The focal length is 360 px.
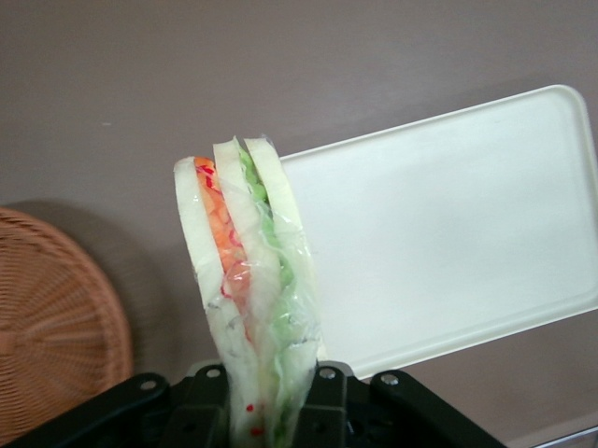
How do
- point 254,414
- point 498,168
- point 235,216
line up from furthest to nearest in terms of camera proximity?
point 498,168
point 235,216
point 254,414

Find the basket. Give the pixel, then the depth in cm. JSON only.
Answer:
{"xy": [56, 327], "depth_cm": 38.4}

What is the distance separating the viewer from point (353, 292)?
0.413 m

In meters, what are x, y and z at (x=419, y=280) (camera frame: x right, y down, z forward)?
(0.135, 0.059, 0.417)

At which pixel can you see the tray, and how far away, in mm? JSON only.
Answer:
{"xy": [448, 233], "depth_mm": 416}

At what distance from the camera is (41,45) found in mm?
379

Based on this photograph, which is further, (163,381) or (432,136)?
(432,136)

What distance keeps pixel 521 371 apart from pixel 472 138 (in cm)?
28.5

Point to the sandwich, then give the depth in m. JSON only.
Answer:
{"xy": [248, 280], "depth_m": 0.122}

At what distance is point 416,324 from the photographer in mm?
420

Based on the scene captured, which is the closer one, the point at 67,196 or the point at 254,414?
the point at 254,414

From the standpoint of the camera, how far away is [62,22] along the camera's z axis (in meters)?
0.379

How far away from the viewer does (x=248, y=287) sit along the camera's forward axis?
121 mm

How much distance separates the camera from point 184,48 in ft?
1.272

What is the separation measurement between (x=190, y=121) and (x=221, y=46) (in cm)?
8.9

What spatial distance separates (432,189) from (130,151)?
337 millimetres

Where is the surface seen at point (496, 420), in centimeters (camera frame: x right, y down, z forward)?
(23.6, 23.3, 43.6)

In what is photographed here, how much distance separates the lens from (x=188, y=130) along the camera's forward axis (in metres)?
0.393

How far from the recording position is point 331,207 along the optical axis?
1.329ft
